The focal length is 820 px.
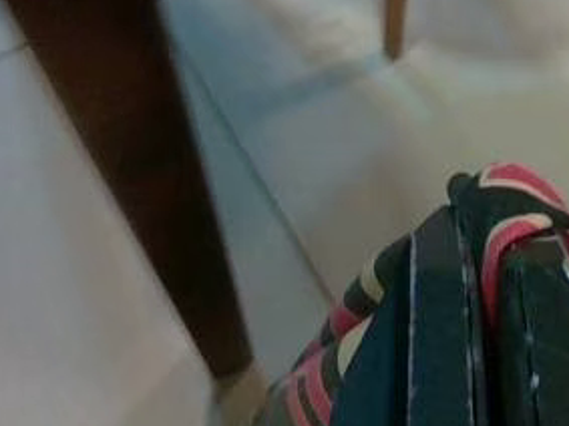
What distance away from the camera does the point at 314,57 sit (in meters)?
0.877

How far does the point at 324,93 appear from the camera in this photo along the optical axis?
0.861 metres

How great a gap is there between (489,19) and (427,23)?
73 millimetres

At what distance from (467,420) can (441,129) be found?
31.17 inches

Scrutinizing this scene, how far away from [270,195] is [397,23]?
0.221m

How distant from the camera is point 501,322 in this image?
0.266 feet

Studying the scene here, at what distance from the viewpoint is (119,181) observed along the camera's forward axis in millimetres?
335

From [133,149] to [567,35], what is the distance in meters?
0.705

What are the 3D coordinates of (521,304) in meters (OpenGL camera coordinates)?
(0.024, -0.009, -0.080)

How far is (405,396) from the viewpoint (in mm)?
74

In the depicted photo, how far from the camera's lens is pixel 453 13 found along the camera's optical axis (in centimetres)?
89.7

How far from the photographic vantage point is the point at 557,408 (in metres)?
0.070

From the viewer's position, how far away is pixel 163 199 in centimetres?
36.6

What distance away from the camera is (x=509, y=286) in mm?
82

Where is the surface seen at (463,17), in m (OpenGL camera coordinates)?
(0.201, 0.222, -0.894)

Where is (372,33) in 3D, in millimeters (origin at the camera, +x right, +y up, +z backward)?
(97, 198, -886)
